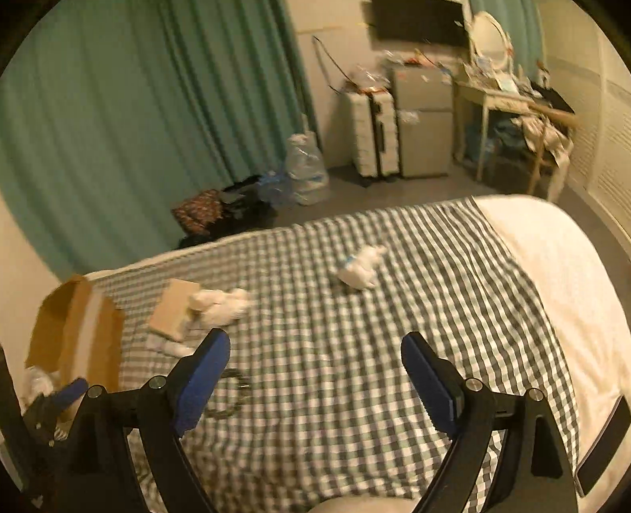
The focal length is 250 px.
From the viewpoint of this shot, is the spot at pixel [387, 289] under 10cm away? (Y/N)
N

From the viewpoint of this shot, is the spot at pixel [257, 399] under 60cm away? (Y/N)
Y

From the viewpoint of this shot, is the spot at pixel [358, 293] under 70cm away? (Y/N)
Y

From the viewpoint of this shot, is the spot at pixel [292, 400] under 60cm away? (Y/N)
Y

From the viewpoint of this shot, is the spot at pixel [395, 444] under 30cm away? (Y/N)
Y

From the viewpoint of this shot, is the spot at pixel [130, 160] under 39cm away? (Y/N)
N

